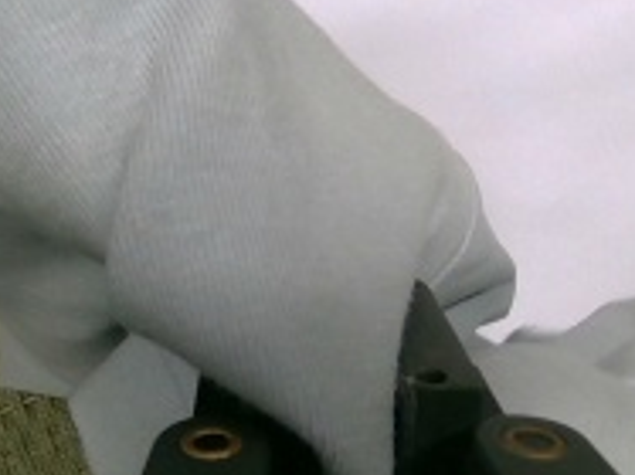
### How far back from the lens is the surface at (x=28, y=446)?
36.1 cm.

### How far is the garment located at (x=215, y=218) from me, looking through this camera?
7.6 cm.

### Between the surface at (x=595, y=208) and the garment located at (x=215, y=218), what's the distance?
39.1 cm.

### the depth at the surface at (x=229, y=225)?
7.6 cm.

### Tell me the distance from the viewpoint to the surface at (x=188, y=245).
7.6 cm.

### What's the z-distance of the surface at (x=42, y=161) from the camera?
7.8 cm.

